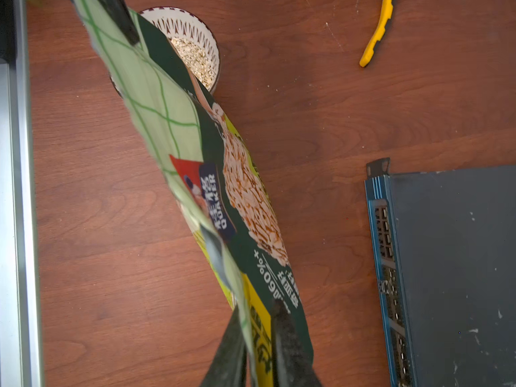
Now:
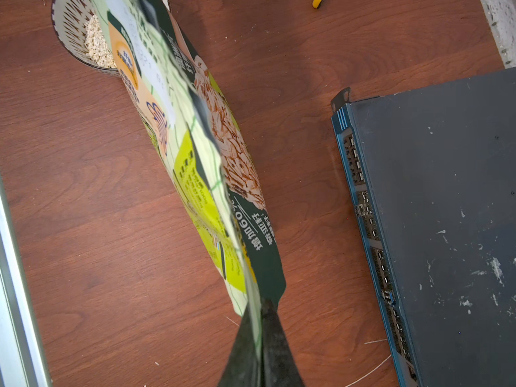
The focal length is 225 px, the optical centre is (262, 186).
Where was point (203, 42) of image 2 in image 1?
[244, 88]
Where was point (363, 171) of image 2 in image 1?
[394, 248]
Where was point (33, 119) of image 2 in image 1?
[73, 143]
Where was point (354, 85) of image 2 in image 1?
[392, 150]
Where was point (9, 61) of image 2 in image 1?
[61, 85]
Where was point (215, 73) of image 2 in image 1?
[251, 119]
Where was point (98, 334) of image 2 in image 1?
[98, 369]
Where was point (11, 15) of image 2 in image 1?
[71, 41]
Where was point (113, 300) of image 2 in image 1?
[119, 336]
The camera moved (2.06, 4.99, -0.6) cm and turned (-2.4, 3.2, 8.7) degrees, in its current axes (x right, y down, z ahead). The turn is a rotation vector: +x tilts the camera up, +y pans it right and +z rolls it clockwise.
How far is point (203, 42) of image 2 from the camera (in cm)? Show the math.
Match in image 1: (244, 88)
Lens distortion: small, but non-square pixels can throw off triangulation
Depth by eye ≈ 29.8 cm
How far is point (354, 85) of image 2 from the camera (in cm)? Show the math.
Match in image 1: (392, 150)
Lens distortion: small, but non-square pixels can throw off triangulation
Depth by eye ≈ 32.1 cm
